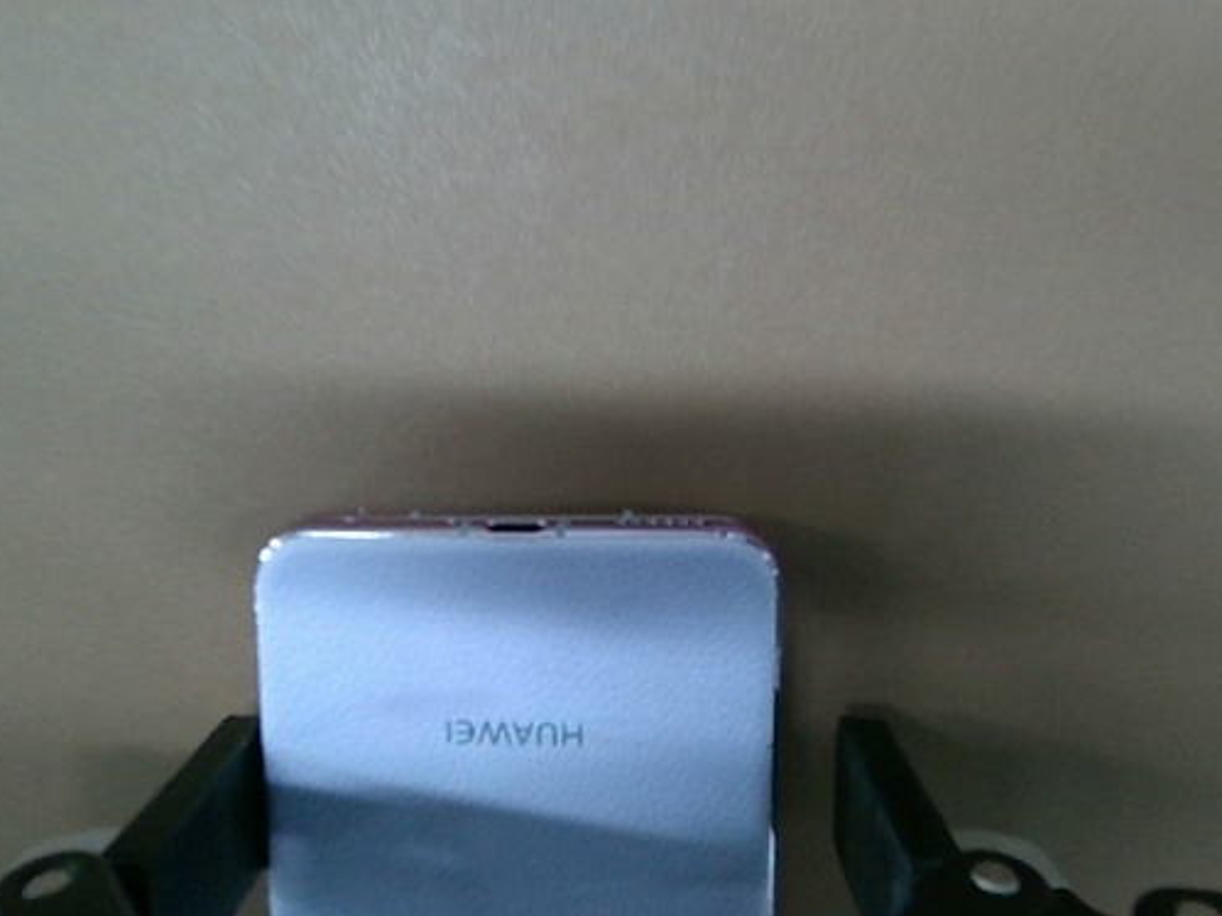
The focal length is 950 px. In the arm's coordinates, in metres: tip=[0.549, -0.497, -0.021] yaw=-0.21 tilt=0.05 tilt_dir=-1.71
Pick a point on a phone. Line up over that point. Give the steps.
Phone: at (515, 738)
Where the gripper would land: (557, 739)
Gap right in the picture ≈ -0.004 m
Gap up in the picture ≈ 0.017 m
Picture right, in the arm's axes = (cos(yaw), sin(yaw)) = (cos(-0.21), sin(-0.21)) = (0.978, -0.208)
Picture up, in the arm's axes = (-sin(yaw), cos(yaw)) = (0.208, 0.978)
Move = gap right · picture right + gap up · picture up = -0.004 · (0.978, -0.208) + 0.017 · (0.208, 0.978) = (0.000, 0.017) m
Goal = tip + move = (0.549, -0.497) + (0.000, 0.017) = (0.549, -0.480) m
Distance to move = √(0.000² + 0.017²) = 0.017 m
Lined up to begin with (within 0.02 m)? 0.017 < 0.02, so yes
